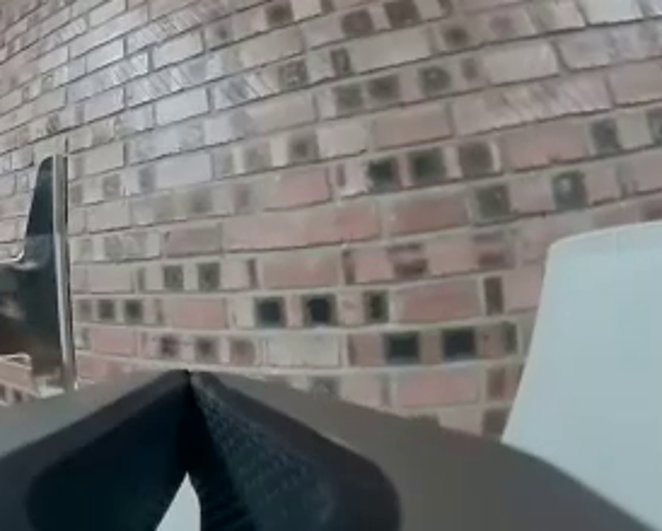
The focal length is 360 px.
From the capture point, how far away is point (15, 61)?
0.588m

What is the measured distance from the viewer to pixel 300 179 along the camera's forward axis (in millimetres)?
527

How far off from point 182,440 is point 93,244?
631 mm

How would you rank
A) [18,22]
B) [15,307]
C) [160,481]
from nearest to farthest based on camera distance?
[160,481] → [15,307] → [18,22]

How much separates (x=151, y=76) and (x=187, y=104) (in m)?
0.110

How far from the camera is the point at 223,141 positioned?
0.537 metres

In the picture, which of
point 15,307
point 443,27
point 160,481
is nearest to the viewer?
point 160,481

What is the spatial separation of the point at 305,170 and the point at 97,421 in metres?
0.490

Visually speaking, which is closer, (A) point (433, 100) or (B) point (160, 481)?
(B) point (160, 481)

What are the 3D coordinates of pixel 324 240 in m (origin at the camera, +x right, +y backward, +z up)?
(-0.008, -0.530, 0.035)

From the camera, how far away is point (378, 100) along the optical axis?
50.2 cm

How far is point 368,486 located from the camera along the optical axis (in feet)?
0.209

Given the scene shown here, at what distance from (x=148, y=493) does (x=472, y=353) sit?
0.493m

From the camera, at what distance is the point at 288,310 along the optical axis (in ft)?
1.791

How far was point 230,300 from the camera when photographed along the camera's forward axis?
55.8 cm

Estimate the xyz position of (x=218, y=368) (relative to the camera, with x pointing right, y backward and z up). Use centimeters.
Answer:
(-16.8, -57.0, -16.9)

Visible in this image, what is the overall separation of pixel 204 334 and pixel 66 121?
1.746ft

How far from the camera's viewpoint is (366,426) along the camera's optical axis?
86 millimetres

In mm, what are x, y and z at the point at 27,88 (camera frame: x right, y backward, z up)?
(-701, -587, 412)

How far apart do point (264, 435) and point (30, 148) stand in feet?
2.881

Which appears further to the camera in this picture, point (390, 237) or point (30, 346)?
point (390, 237)

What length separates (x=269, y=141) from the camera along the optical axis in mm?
526
